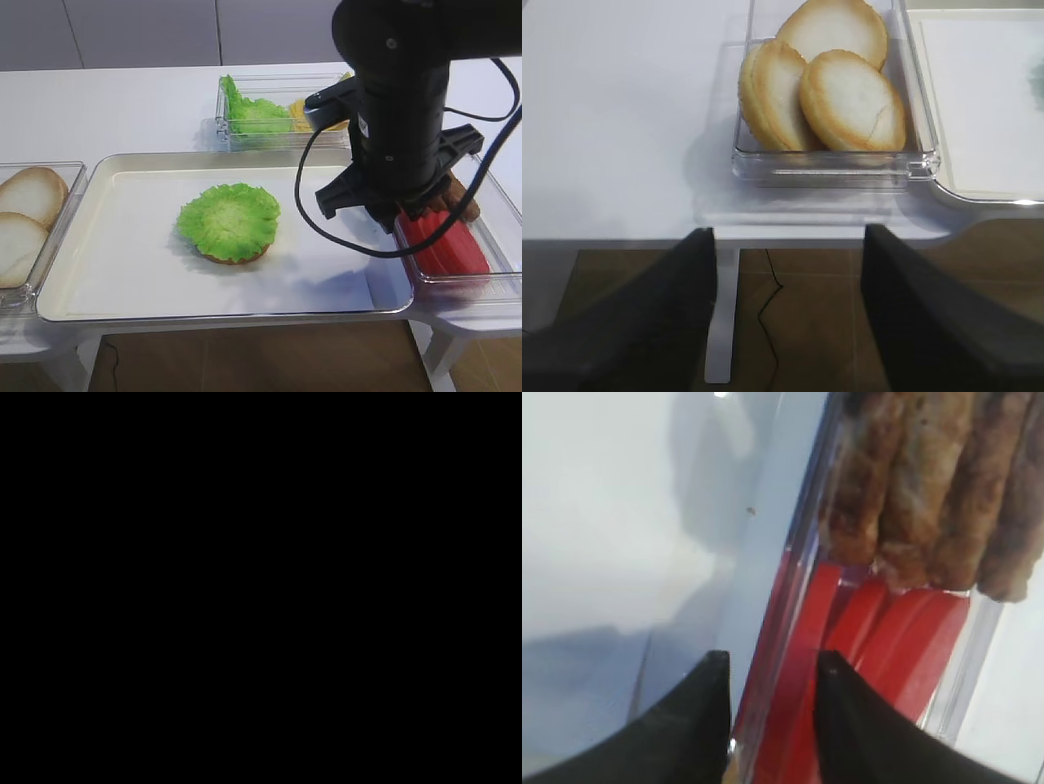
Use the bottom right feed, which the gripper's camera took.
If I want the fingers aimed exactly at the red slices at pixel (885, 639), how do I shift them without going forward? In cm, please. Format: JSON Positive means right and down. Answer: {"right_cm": 3.5, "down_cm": -0.1}
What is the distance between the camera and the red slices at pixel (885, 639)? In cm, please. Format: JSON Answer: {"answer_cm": 14.5}
